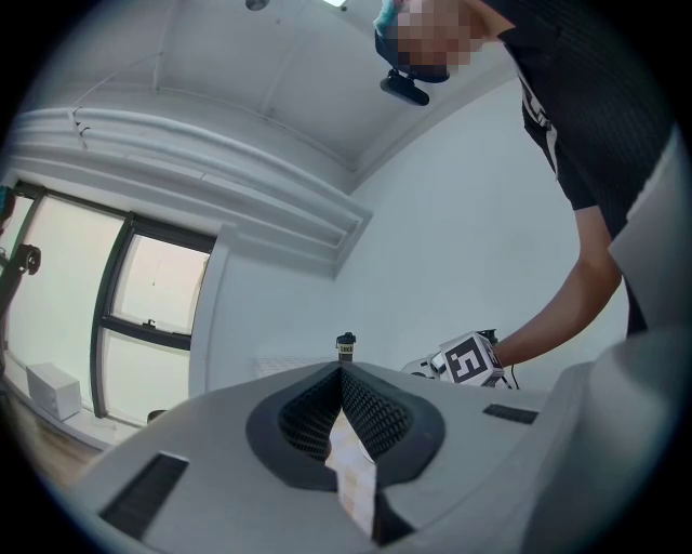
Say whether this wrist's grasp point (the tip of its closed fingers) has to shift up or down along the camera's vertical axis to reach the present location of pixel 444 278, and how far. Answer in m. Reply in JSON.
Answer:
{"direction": "up", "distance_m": 0.041}

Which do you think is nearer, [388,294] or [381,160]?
[388,294]

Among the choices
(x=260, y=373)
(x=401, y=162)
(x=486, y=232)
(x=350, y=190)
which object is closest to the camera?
(x=486, y=232)

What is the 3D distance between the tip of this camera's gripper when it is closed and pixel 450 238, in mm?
880

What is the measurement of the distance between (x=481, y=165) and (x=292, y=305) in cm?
158.8

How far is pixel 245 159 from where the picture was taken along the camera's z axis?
2.504 ft

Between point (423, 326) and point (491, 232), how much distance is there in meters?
0.569

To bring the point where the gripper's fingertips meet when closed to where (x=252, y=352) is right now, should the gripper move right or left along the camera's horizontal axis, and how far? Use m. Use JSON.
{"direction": "left", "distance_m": 0.675}

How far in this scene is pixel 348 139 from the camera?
5.805 ft

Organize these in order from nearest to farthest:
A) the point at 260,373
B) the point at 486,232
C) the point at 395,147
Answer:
the point at 486,232, the point at 260,373, the point at 395,147

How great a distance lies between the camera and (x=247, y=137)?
1.165 meters

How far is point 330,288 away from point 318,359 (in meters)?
0.649

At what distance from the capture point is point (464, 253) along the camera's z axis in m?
0.689

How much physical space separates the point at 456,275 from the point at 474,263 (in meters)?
0.099

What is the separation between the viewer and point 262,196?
1.136 metres

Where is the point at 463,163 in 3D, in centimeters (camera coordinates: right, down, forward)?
(69.0, -66.5, 72.9)

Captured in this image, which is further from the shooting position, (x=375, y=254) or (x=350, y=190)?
(x=350, y=190)

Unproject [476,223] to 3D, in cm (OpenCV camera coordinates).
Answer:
(63.4, -25.9, 65.6)

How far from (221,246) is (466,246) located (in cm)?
153.7

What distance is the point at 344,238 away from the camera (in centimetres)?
160.9

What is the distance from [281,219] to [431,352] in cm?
148.8

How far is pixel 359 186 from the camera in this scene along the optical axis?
1597 millimetres

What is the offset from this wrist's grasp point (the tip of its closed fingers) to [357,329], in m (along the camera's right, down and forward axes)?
(0.072, 0.342, 1.063)

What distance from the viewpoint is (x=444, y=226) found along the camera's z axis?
79.6 cm

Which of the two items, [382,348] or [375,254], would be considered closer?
[382,348]

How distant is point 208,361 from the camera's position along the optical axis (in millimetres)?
807

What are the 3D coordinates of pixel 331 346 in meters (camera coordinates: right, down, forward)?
(-0.136, 0.635, 1.393)
